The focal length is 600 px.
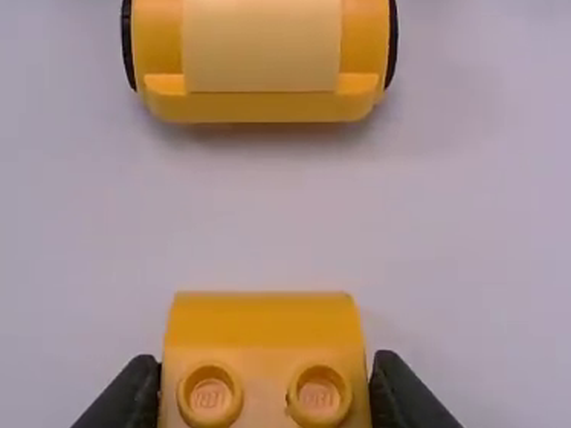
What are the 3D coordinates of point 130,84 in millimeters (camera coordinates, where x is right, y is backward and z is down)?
(-37, -139, -31)

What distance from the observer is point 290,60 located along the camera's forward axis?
120mm

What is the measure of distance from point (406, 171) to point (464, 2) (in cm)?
6.5

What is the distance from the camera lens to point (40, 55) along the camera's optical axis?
0.512 ft

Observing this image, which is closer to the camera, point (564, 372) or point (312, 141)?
point (564, 372)

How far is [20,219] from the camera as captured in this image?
13.0 cm

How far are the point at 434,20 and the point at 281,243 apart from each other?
8.3 cm

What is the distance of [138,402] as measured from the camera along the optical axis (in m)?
0.079

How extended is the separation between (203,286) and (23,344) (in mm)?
37

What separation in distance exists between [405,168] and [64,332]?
82 mm

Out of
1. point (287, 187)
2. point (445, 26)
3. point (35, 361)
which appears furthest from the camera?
point (445, 26)

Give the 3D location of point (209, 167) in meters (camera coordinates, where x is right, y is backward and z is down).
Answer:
(-0.018, -0.139, -0.011)

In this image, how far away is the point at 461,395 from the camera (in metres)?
0.115

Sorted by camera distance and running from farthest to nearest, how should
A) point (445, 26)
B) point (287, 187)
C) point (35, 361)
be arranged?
1. point (445, 26)
2. point (287, 187)
3. point (35, 361)

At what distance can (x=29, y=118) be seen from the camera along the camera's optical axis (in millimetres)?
145

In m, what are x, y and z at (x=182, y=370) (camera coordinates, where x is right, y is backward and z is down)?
(-0.015, -0.091, 0.023)

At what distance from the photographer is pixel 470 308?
0.124m

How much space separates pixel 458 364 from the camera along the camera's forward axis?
0.118 meters

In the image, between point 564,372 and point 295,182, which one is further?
point 295,182

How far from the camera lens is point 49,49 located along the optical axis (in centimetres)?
15.7

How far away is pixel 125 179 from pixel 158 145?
0.012m

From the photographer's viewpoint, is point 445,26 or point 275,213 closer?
point 275,213

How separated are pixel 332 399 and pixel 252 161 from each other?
0.215 feet
